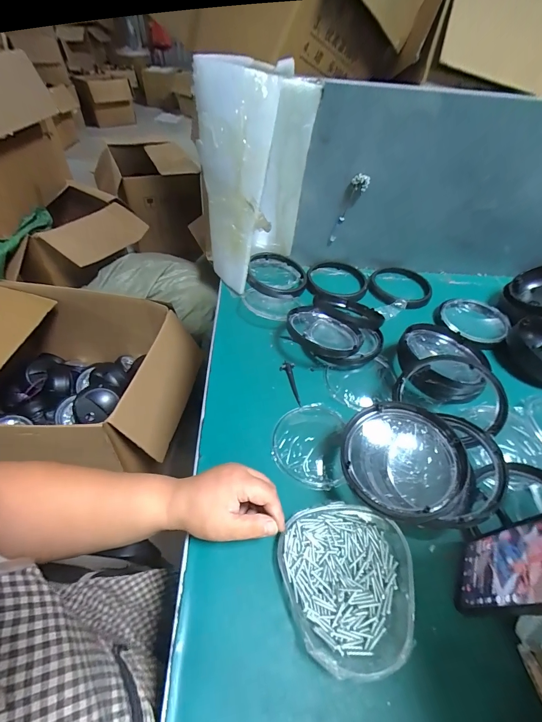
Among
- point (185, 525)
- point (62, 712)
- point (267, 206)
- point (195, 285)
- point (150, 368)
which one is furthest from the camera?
point (195, 285)

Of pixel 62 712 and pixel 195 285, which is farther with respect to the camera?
pixel 195 285

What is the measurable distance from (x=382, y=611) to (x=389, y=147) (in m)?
0.703

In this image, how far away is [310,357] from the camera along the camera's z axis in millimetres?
579

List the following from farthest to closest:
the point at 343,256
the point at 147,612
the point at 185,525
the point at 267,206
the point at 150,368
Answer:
the point at 150,368
the point at 343,256
the point at 267,206
the point at 147,612
the point at 185,525

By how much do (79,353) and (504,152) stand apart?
1.388 m

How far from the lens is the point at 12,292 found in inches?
41.56

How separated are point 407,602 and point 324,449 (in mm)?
181

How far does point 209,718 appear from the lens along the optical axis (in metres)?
0.285

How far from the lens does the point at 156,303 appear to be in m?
1.027

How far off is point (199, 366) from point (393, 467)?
0.830m

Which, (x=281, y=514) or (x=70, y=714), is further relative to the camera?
(x=281, y=514)

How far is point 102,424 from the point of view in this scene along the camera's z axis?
0.741m

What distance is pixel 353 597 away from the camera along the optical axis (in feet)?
1.108

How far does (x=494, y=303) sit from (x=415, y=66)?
804mm

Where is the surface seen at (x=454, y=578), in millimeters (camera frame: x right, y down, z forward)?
(206, 244, 365)

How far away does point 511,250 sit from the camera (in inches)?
30.11

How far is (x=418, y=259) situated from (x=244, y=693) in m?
0.822

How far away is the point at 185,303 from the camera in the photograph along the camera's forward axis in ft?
4.572

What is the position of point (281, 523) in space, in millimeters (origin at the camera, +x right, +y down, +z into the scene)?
(12, 177, 354)

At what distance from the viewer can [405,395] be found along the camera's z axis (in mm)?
488

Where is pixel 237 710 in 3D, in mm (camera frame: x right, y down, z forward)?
(-30, 312, 290)

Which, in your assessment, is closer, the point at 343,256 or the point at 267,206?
the point at 267,206
